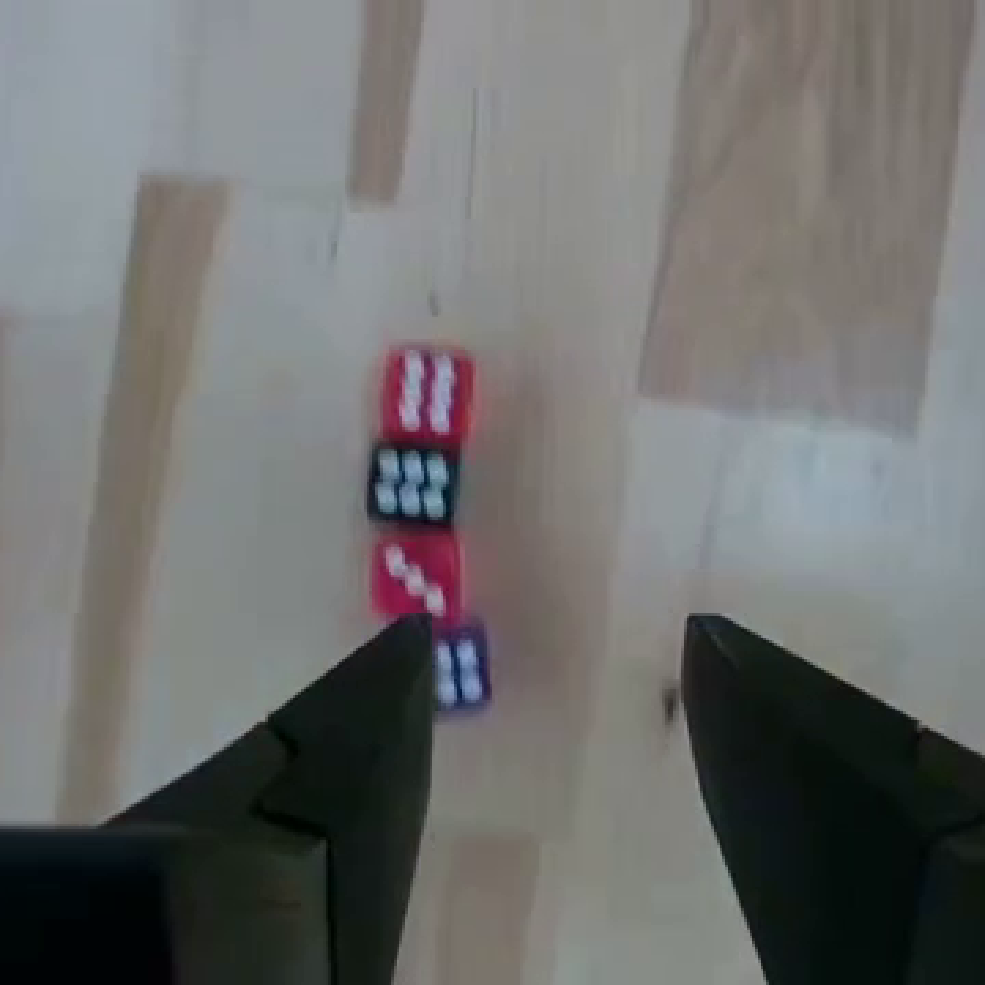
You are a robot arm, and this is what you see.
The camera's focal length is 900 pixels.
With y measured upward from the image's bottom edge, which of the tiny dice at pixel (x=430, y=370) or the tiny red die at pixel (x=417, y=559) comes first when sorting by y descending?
the tiny dice
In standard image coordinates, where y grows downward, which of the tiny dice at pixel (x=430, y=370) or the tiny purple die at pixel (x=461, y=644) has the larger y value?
the tiny purple die
